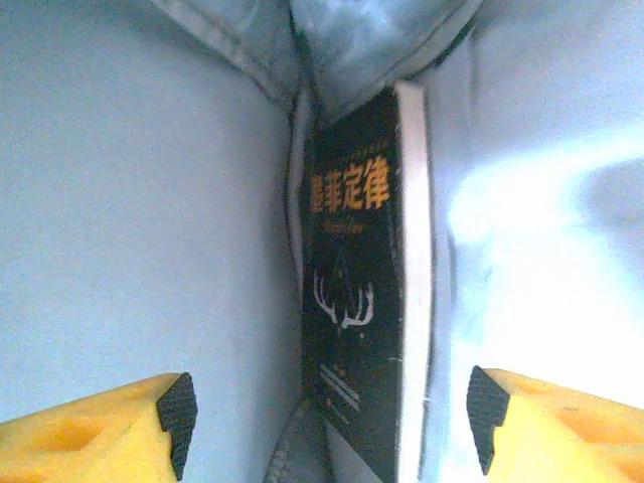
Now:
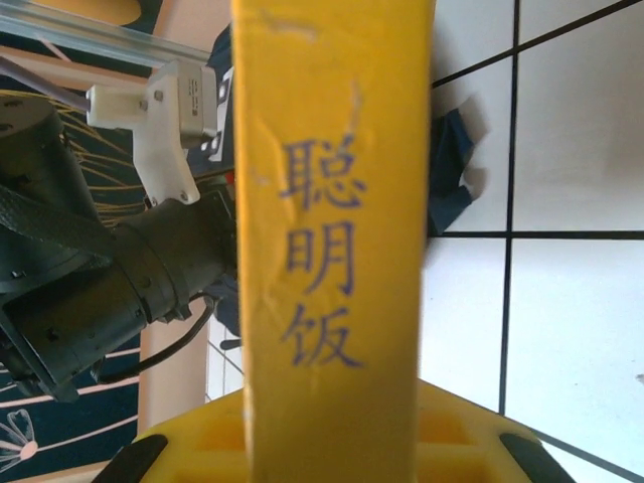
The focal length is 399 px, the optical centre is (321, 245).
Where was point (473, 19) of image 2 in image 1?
out of view
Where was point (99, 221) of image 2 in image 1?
moved
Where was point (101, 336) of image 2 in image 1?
moved
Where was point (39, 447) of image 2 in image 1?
out of view
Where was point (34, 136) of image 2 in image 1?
moved
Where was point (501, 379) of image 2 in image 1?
out of view
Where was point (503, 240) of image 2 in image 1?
out of view
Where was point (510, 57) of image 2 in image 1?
out of view
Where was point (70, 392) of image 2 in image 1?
moved
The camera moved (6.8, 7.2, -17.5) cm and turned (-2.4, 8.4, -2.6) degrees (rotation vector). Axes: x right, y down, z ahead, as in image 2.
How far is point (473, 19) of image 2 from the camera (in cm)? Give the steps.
In image 1: out of view, so can't triangulate
Estimated depth ≈ 23.8 cm
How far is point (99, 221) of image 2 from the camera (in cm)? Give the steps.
In image 1: it moved, so can't triangulate
Estimated depth ≈ 17.5 cm
